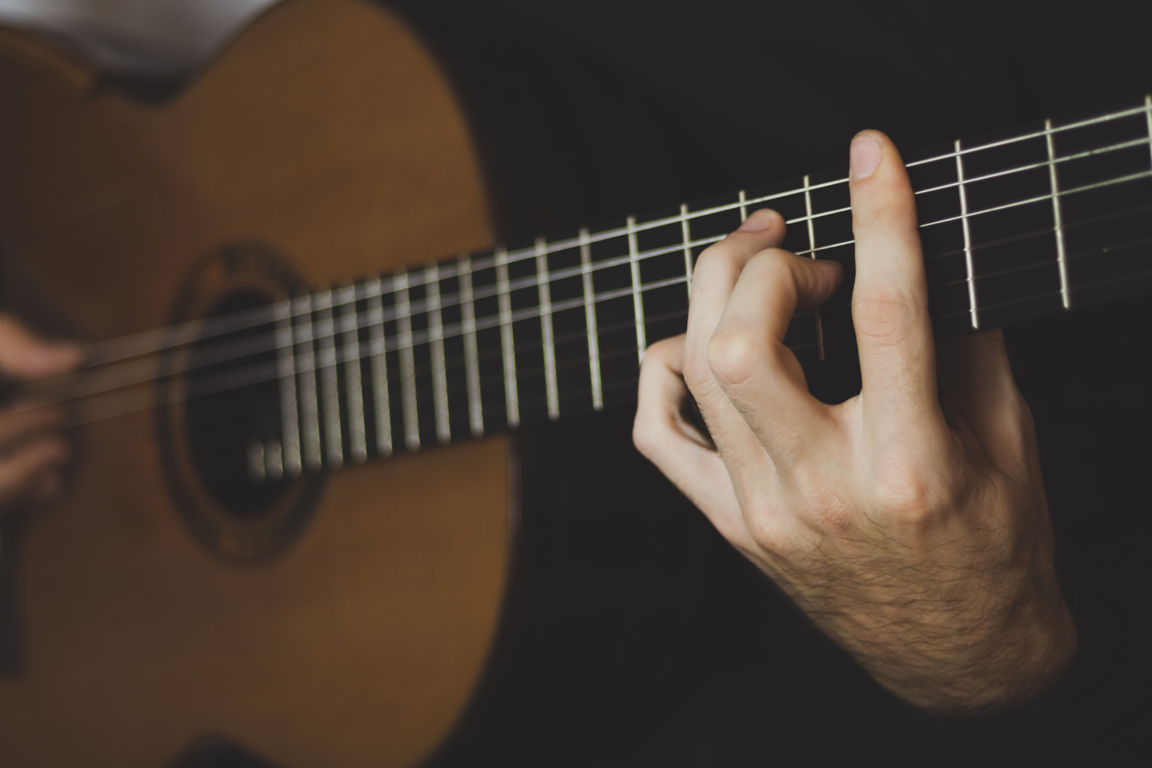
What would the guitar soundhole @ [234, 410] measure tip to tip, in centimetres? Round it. 12cm
